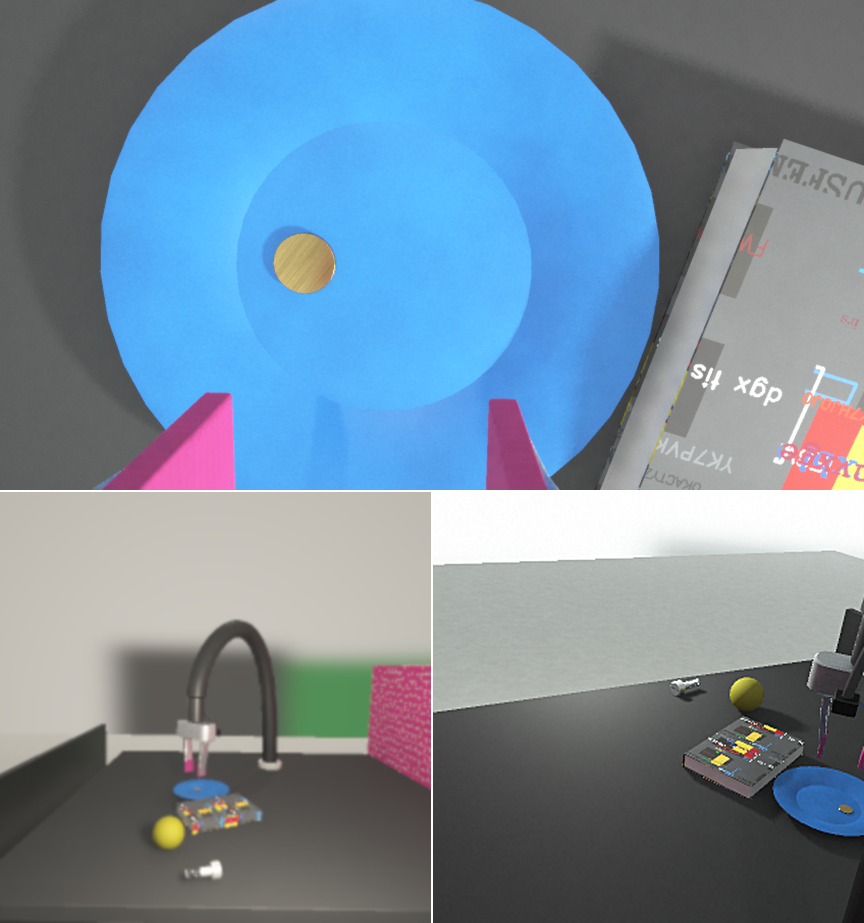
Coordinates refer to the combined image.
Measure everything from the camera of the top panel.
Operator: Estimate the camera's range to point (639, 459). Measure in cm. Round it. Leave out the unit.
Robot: 17
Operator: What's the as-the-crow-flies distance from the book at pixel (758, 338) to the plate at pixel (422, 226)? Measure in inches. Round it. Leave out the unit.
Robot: 4
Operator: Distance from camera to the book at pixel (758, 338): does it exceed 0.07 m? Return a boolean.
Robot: true
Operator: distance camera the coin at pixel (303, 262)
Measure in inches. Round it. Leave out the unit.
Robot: 7
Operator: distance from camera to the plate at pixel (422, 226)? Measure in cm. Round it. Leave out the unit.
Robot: 17
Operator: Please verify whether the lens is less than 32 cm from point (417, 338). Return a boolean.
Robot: true
